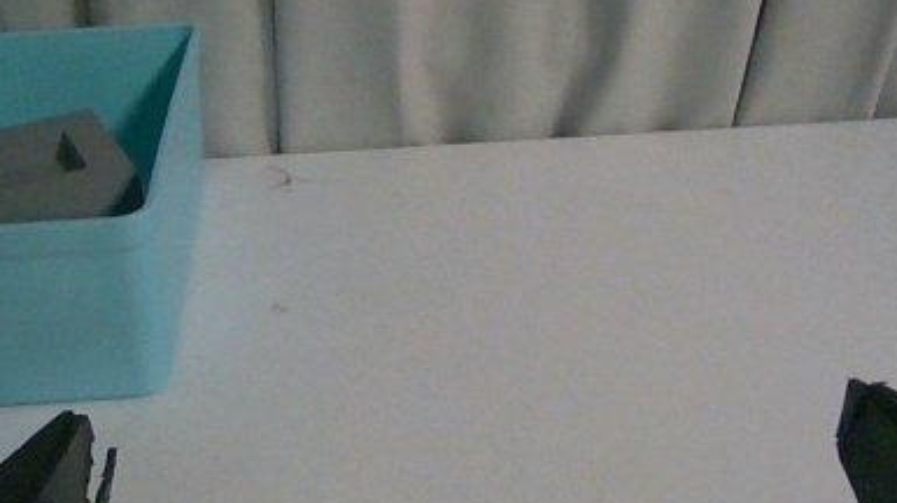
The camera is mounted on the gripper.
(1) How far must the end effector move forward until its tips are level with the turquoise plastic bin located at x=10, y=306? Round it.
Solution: 0.24 m.
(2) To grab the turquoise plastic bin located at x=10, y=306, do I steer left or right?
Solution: Left.
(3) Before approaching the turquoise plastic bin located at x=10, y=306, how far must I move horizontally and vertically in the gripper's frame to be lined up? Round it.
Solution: Left 0.16 m, then down 0.16 m.
